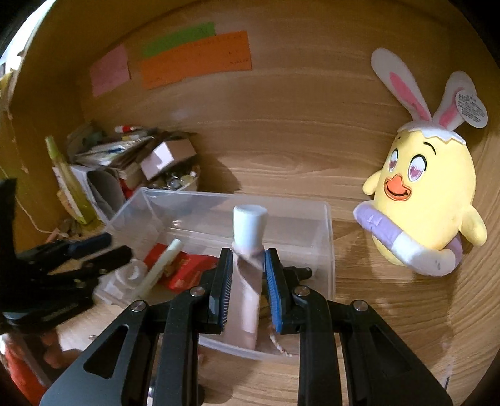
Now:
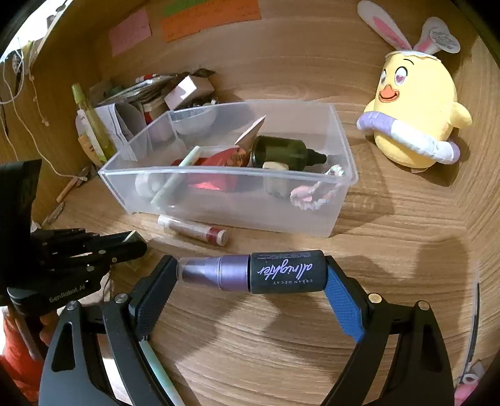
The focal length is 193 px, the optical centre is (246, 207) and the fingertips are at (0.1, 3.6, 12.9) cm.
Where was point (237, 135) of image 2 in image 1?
[216, 215]
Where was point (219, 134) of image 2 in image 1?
[199, 213]
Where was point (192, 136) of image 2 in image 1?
[170, 212]
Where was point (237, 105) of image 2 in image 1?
[215, 196]
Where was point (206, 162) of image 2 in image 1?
[185, 264]
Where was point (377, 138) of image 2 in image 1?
[375, 238]
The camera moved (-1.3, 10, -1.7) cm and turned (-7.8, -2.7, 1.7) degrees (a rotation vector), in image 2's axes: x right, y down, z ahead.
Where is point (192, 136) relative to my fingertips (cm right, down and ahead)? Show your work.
In image 1: (170, 212)
Lens distortion: too large to triangulate
Depth ≈ 30.3 cm
Right of the camera ≈ -9.2 cm
Down from the camera ≈ -12.0 cm
Offset = (right, down, depth) - fingertips = (-9.2, -12.0, 30.3) - (0.1, 3.6, 12.9) = (-9.3, -15.6, 17.4) cm
If I closed now, would that point be between the fingertips? no
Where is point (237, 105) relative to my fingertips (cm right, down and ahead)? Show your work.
In image 1: (215, 196)
Lens distortion: too large to triangulate
Depth ≈ 24.3 cm
Right of the camera ≈ -1.3 cm
Down from the camera ≈ -14.2 cm
Offset = (right, down, depth) - fingertips = (-1.3, -14.2, 24.3) - (0.1, 3.6, 12.9) = (-1.4, -17.8, 11.4) cm
If I closed now, would that point be between the fingertips? no
